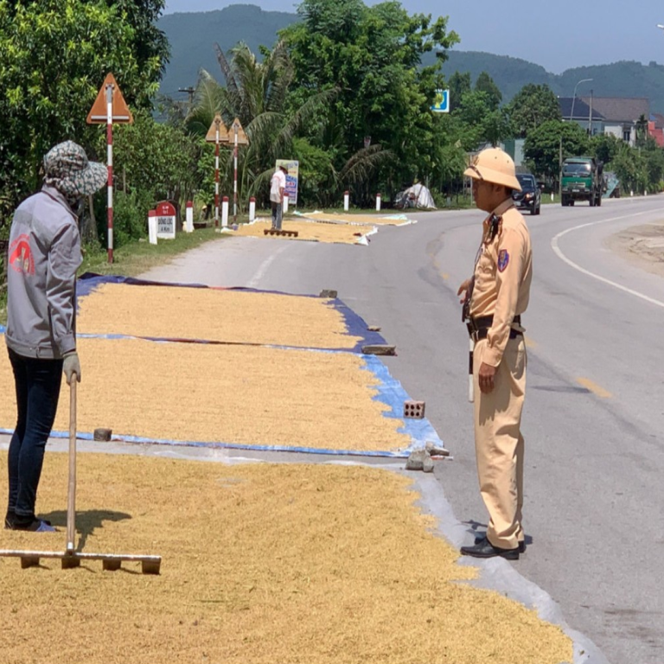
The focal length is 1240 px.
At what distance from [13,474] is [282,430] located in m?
2.78

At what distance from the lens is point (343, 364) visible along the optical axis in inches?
478

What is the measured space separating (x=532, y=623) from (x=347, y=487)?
2424 mm

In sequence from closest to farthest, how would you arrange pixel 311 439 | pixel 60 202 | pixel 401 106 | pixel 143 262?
pixel 60 202 → pixel 311 439 → pixel 143 262 → pixel 401 106

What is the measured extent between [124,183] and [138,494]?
24136 millimetres

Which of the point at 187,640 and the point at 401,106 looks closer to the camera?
the point at 187,640

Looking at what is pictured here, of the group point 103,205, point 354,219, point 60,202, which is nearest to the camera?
point 60,202

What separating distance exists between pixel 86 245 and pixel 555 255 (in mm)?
11976

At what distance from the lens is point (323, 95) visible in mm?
52656

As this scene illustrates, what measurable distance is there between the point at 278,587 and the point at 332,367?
6327 millimetres

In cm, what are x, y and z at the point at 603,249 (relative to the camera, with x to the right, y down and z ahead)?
(740, -225, 3384)

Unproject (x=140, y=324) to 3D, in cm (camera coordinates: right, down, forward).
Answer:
(-214, -8, 1391)

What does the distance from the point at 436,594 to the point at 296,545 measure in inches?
40.5

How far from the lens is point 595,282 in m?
23.6

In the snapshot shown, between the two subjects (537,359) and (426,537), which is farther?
(537,359)

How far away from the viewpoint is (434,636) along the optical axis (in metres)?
5.02

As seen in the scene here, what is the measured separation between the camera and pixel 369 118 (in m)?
57.8

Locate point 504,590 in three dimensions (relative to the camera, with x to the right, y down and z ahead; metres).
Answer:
(0.80, 1.20, 5.77)

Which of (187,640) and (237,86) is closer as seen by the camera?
(187,640)

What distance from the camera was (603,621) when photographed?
550 cm

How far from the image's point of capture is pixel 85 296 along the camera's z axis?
15969 millimetres

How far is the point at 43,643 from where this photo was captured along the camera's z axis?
189 inches

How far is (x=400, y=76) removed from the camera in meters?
57.3
